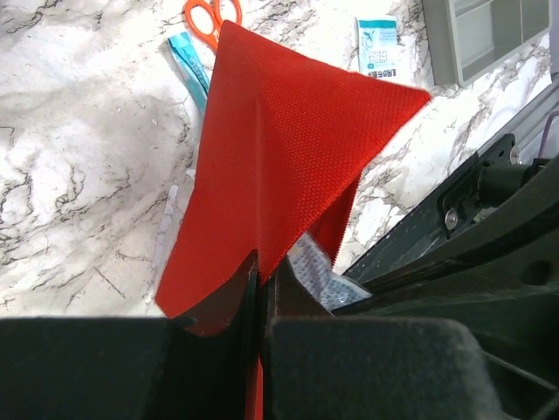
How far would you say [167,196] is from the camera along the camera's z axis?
0.249 m

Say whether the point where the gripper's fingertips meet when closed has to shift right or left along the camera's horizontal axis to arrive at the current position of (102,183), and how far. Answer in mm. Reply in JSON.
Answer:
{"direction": "left", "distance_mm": 111}

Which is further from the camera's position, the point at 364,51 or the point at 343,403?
the point at 364,51

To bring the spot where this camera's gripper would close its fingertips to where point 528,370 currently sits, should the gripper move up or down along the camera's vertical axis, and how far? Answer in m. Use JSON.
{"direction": "down", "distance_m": 0.034}

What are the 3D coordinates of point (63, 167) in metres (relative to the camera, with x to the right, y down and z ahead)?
(-0.136, -0.029, 0.210)

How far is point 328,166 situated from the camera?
10.0 cm

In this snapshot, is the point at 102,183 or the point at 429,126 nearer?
the point at 102,183

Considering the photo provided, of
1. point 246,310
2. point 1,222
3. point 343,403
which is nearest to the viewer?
point 343,403

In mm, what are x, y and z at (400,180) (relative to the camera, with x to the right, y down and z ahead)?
(136, -39, 396)

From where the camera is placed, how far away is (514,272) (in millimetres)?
105

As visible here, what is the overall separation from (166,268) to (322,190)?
0.171 meters

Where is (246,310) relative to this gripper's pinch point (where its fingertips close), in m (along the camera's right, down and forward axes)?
(-0.002, 0.005, -0.066)

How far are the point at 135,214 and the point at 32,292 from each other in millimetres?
77

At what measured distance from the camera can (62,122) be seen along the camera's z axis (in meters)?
0.205

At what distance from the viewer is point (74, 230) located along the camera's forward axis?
219 mm

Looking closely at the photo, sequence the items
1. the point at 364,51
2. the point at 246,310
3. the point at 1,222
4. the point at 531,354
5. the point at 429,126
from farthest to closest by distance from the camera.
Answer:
the point at 429,126 > the point at 364,51 > the point at 1,222 > the point at 531,354 > the point at 246,310

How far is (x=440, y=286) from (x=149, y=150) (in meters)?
0.200

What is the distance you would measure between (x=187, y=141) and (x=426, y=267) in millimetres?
188

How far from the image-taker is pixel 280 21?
27.5cm

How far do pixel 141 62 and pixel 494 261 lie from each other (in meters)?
0.229

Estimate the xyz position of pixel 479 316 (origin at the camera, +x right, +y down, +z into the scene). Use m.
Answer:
(0.068, 0.035, 0.117)

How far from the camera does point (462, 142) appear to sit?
45.6 centimetres

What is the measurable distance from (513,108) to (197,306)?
0.603 meters

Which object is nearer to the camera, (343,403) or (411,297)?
(343,403)

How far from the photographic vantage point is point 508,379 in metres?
0.129

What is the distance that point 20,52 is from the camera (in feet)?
0.620

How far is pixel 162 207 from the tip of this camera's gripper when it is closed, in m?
0.130
